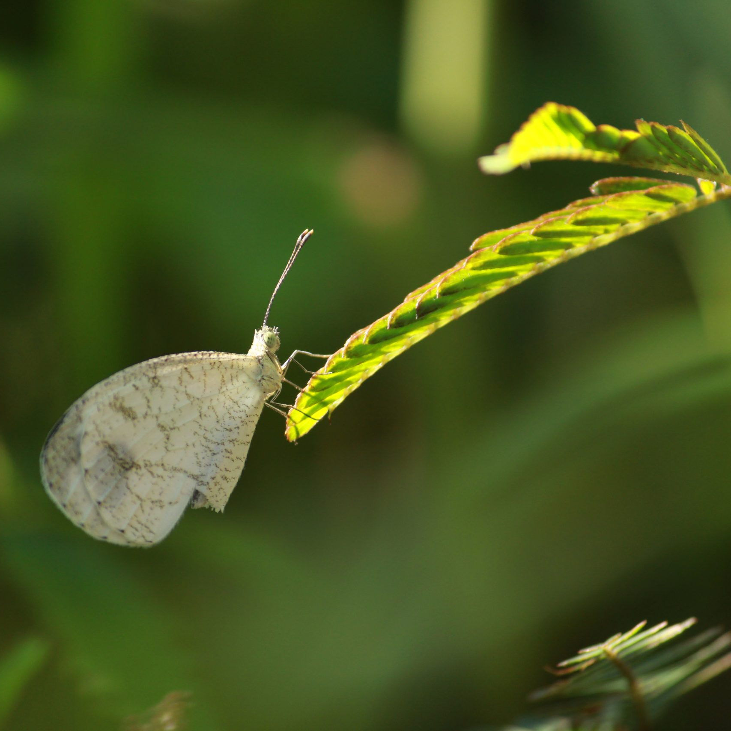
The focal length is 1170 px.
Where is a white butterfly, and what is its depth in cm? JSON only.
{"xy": [162, 436], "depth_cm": 8.7}
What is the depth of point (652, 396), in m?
0.094
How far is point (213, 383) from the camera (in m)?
0.087
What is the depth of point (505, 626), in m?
0.093
